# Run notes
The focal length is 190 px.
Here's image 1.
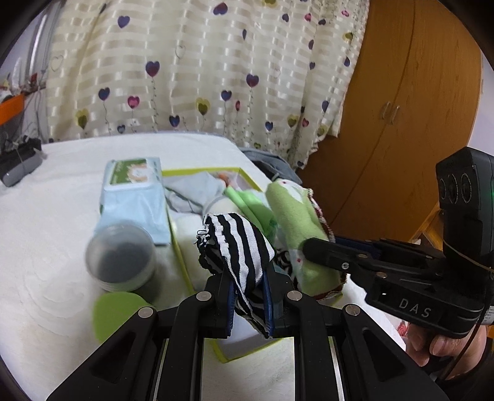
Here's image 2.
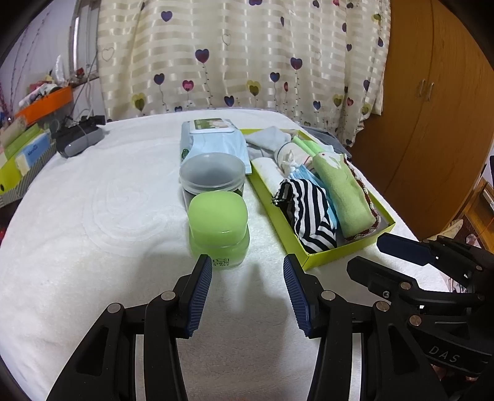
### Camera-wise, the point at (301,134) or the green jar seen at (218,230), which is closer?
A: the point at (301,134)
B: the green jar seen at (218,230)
B

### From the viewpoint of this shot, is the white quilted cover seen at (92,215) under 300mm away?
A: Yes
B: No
A

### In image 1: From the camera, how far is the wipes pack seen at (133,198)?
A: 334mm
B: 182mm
B

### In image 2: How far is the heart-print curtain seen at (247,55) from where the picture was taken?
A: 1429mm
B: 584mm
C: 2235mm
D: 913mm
B

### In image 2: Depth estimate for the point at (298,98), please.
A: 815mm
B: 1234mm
A

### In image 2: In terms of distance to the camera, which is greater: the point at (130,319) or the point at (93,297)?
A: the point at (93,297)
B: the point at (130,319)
A

